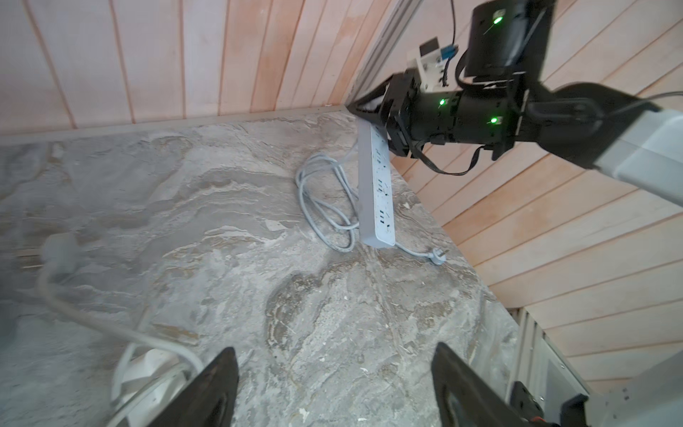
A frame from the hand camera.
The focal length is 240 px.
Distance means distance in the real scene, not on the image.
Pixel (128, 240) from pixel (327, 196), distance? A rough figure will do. 31 centimeters
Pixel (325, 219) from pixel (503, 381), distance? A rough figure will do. 46 centimeters
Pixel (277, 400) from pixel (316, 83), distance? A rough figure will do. 58 centimeters
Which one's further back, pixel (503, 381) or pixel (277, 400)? Pixel (503, 381)
